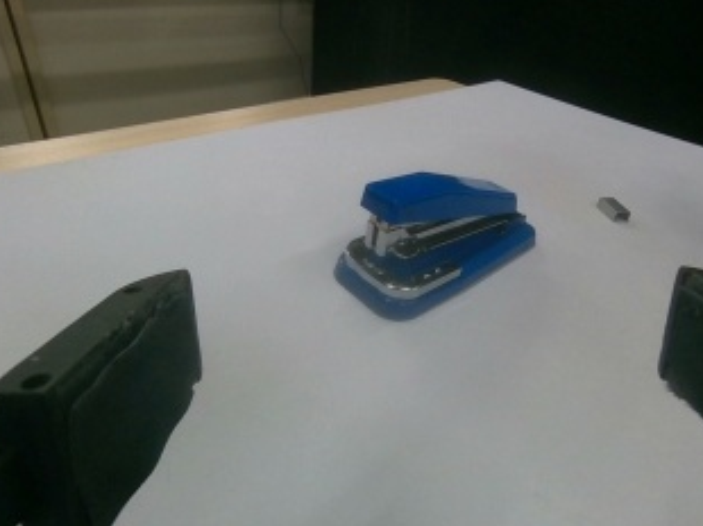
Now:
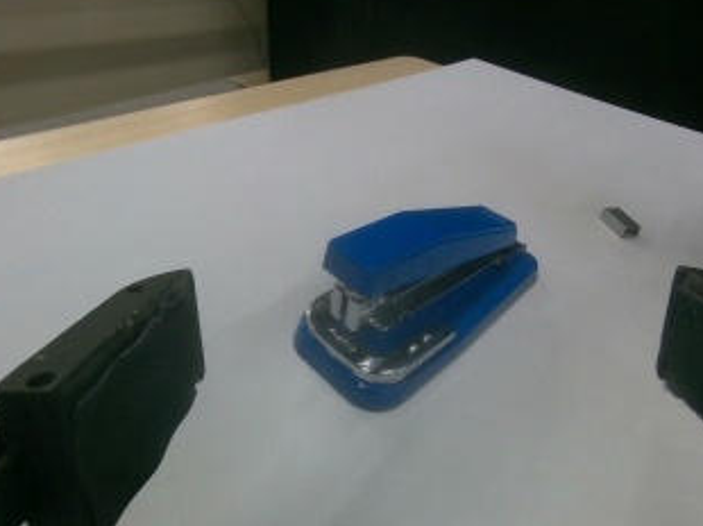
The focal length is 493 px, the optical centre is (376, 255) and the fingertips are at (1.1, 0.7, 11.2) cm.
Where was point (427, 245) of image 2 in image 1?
[442, 192]
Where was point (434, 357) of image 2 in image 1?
[444, 285]
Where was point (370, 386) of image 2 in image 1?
[392, 300]
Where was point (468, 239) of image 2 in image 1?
[476, 196]
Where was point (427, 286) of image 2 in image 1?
[440, 234]
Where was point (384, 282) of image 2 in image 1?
[406, 214]
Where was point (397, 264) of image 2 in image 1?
[418, 202]
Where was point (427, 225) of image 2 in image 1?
[442, 181]
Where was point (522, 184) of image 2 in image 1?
[530, 177]
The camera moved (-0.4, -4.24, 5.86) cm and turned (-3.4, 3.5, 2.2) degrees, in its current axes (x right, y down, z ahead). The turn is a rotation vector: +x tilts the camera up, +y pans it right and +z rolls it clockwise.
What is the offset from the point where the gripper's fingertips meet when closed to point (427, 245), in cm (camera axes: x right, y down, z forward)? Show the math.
In image 1: (442, 192)
Lens distortion: small
Corrected for the turn = (442, 192) rotated by (3.4, -3.5, -2.2) degrees = (409, 161)
Disparity in y = 161 - 245 = -84 px
Pixels from centre = 161 - 255 = -94 px
Depth = (focal length · move down - pixels from centre · move ahead) / disparity = (493 · (-4.24) - (-94) · 5.86) / (-84) = (-2090.32 - (-550.84)) / (-84) = -1539.48 / (-84) = 18.3 cm
Right of the camera = (x - centre x) · depth / focal length = (427 - 376) · 18.3 / 493 = 1.9 cm
Down from the camera = (y - centre y) · depth / focal length = (245 - 255) · 18.3 / 493 = -0.4 cm
Offset = (right, down, depth) - fingertips = (1.9, -0.4, 18.3) - (1.1, 0.7, 11.2) = (0.8, -1.1, 7.1) cm
Between the fingers? no
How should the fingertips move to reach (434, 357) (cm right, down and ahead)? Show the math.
In image 1: (444, 285)
Lens distortion: small
Corrected for the turn = (444, 285) rotated by (3.4, -3.5, -2.2) degrees = (414, 254)
Disparity in y = 254 - 357 = -103 px
Pixels from centre = 254 - 255 = -1 px
Depth = (focal length · move down - pixels from centre · move ahead) / disparity = (493 · (-4.24) - (-1) · 5.86) / (-103) = (-2090.32 - (-5.86)) / (-103) = -2084.46 / (-103) = 20.2 cm
Right of the camera = (x - centre x) · depth / focal length = (434 - 376) · 20.2 / 493 = 2.4 cm
Down from the camera = (y - centre y) · depth / focal length = (357 - 255) · 20.2 / 493 = 4.2 cm
Offset = (right, down, depth) - fingertips = (2.4, 4.2, 20.2) - (1.1, 0.7, 11.2) = (1.3, 3.5, 9.0) cm
Between the fingers? no
